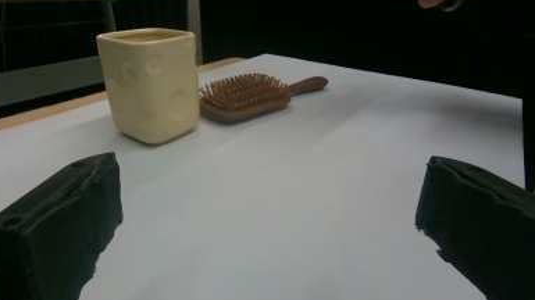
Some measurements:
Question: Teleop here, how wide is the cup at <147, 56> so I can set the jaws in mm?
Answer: That'd be about 96 mm.

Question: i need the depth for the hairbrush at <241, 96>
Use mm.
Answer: I'd say 392 mm.

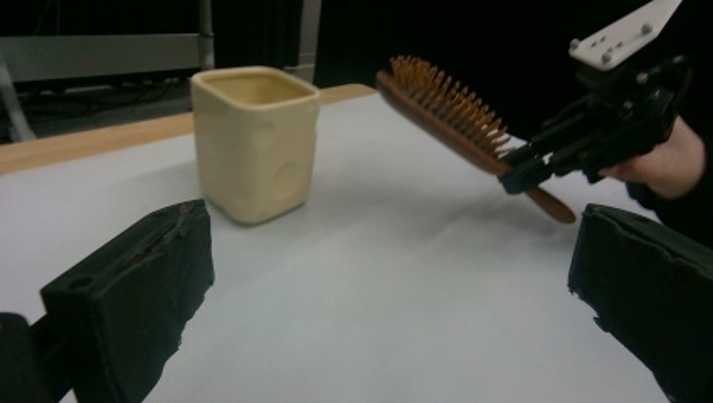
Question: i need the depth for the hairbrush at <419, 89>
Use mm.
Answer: I'd say 301 mm.

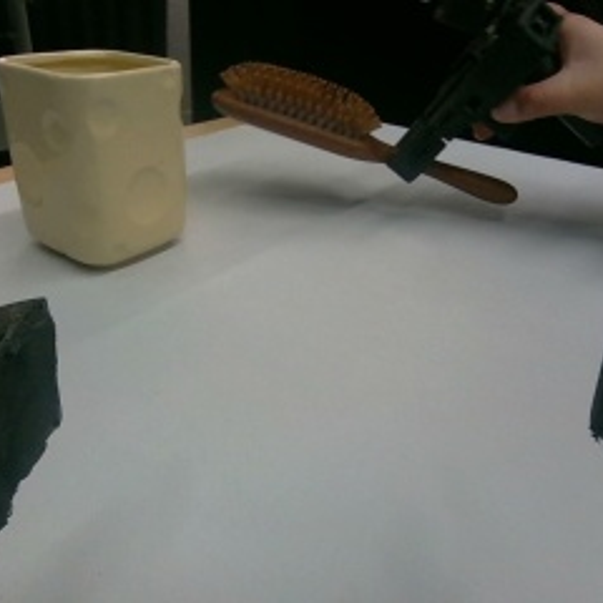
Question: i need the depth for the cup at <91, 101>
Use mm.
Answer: I'd say 271 mm.

